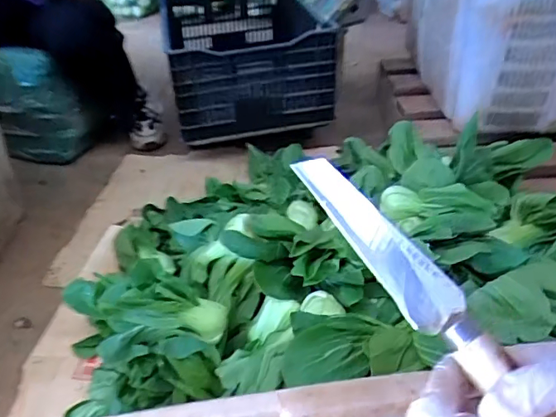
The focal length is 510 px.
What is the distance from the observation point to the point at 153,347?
586 mm

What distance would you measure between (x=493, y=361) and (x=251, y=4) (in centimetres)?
146.2

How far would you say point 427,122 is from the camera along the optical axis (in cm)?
118.5

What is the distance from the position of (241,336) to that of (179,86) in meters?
0.683

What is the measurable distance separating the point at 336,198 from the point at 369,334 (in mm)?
268

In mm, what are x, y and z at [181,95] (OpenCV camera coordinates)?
(-215, -250, 1139)

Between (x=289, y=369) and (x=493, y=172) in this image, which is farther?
(x=493, y=172)

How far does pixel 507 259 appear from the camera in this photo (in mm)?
568

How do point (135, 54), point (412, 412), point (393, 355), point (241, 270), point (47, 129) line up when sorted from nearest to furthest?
point (412, 412) < point (393, 355) < point (241, 270) < point (47, 129) < point (135, 54)

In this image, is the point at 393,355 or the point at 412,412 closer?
the point at 412,412

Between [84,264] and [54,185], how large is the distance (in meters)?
0.303

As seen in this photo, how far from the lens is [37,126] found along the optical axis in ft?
3.924

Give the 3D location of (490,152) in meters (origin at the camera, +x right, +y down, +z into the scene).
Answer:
(0.323, -0.085, 0.807)

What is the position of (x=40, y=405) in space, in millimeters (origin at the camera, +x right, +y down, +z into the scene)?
(-353, 292, 714)

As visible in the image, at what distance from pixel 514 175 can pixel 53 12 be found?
947 mm

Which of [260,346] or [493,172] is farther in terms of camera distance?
[493,172]

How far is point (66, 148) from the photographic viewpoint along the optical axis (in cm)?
127.0

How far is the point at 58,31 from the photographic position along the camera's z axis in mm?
1088

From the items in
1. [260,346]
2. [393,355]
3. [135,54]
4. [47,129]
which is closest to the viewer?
[393,355]

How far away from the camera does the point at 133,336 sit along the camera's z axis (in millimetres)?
556

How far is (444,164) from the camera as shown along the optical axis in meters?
0.734

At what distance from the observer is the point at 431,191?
0.622m

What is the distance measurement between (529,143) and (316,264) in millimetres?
474
